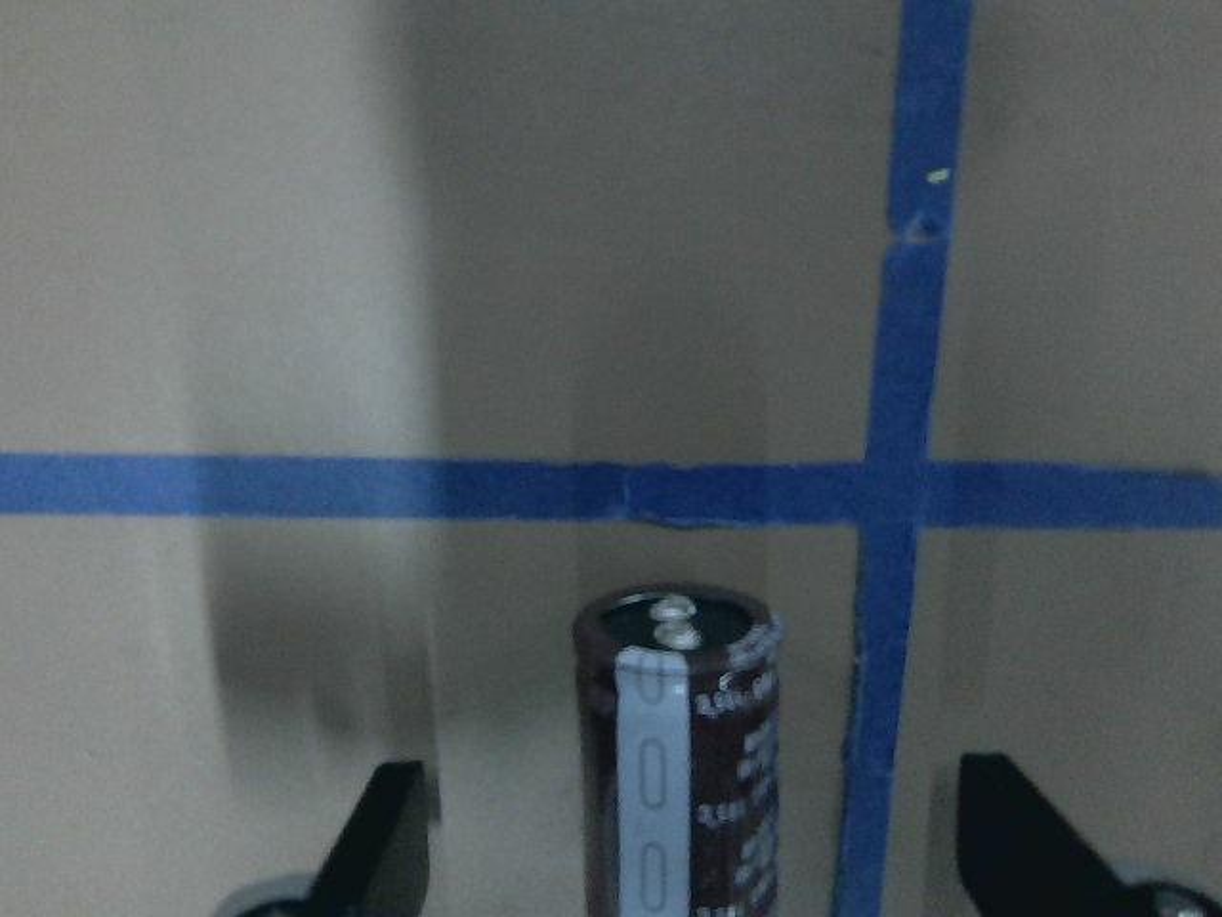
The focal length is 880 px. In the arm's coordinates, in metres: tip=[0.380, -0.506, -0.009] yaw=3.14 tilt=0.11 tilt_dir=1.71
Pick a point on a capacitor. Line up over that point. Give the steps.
Capacitor: at (676, 660)
Spot straight below the gripper: (684, 778)
Offset right in the picture ~ -0.003 m
Offset up in the picture ~ 0.035 m
Picture right, in the arm's axes = (cos(yaw), sin(yaw)) = (cos(3.14), sin(3.14)) = (-1.000, 0.002)
Picture up, in the arm's axes = (-sin(yaw), cos(yaw)) = (-0.002, -1.000)
Move = offset right * picture right + offset up * picture up = -0.003 * (-1.000, 0.002) + 0.035 * (-0.002, -1.000) = (0.003, -0.035) m
New position = tip + move = (0.380, -0.506) + (0.003, -0.035) = (0.383, -0.541) m
Distance to move = sqrt(0.003**2 + (-0.035)**2) = 0.035 m
Lined up before moving (within 0.02 m)? 0.035 >= 0.02, so no
